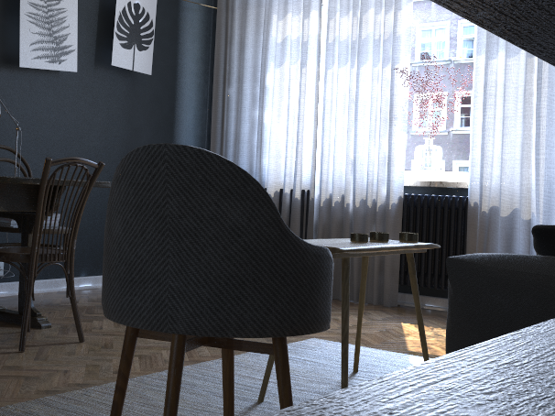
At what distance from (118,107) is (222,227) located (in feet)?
12.9

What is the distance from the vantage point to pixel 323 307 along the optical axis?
6.87 ft

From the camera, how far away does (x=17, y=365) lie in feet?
10.1

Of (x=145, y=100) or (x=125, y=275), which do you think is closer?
(x=125, y=275)

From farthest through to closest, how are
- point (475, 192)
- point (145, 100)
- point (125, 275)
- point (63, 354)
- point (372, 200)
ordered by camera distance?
point (145, 100) > point (372, 200) > point (475, 192) > point (63, 354) > point (125, 275)

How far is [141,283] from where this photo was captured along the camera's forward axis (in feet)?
6.51

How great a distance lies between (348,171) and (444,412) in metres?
5.21

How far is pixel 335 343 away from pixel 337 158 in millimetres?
1931

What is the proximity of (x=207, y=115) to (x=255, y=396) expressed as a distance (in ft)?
13.0

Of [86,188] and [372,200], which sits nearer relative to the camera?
[86,188]

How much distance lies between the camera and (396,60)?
17.6 feet

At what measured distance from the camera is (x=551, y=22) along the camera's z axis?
491 mm

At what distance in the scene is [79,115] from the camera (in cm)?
535

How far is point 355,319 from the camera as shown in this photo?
4.77 m

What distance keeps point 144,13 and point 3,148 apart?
5.06 feet

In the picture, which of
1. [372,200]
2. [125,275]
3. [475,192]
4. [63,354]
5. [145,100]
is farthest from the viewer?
[145,100]

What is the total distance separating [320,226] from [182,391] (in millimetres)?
2942

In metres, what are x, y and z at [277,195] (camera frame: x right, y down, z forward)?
(-0.01, -0.09, 5.93)

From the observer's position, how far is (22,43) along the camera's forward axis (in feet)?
15.8

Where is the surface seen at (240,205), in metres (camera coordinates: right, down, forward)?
(-0.09, -0.01, 1.92)

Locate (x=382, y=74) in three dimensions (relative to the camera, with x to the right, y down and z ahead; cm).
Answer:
(69, -88, 539)

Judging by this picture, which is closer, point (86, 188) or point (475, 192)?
point (86, 188)

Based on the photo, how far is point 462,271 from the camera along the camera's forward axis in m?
1.73
